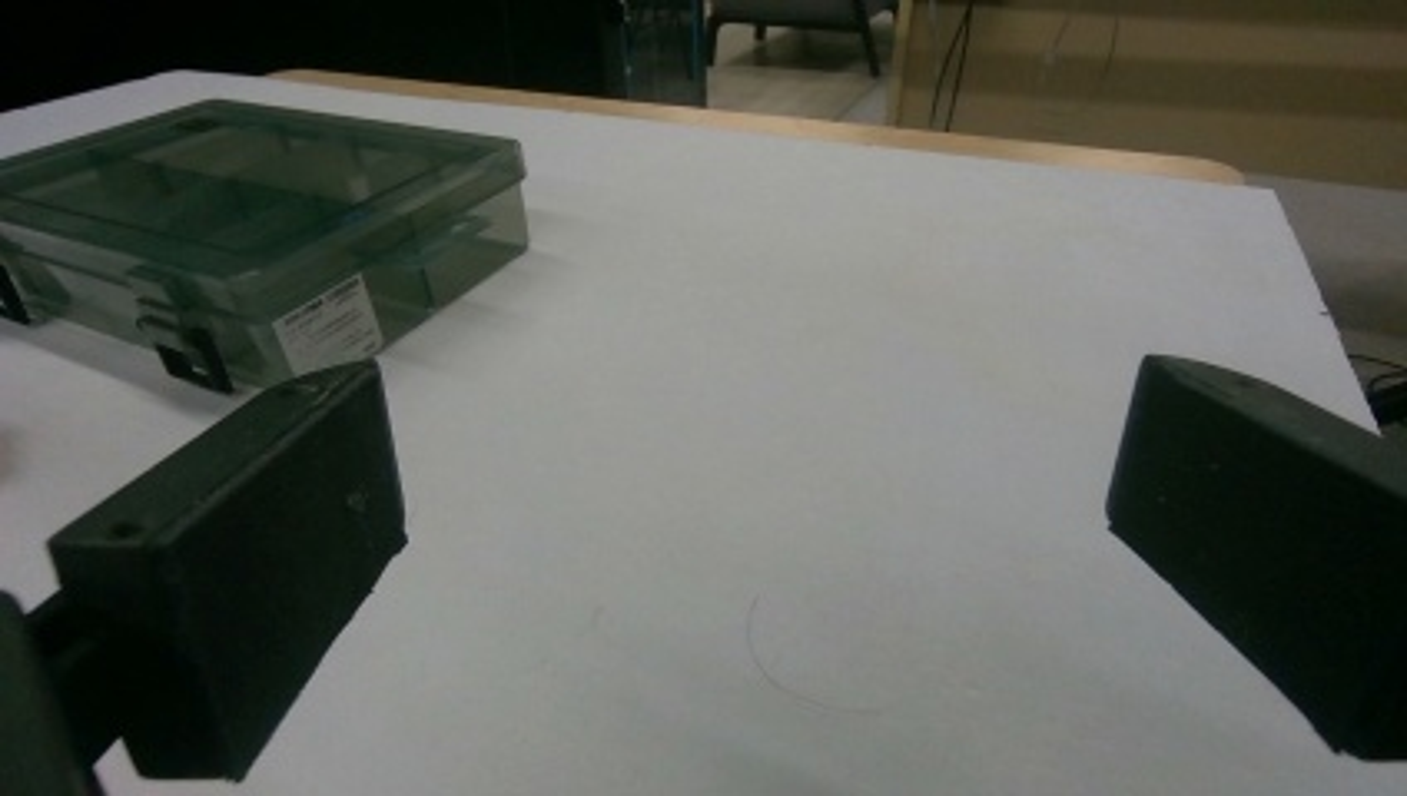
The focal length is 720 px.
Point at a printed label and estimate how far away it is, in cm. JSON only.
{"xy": [330, 330], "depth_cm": 23.5}
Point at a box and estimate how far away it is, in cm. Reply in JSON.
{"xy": [247, 233], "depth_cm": 24.3}
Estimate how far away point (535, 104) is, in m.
0.58
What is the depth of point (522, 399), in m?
0.23
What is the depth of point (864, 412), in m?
0.22
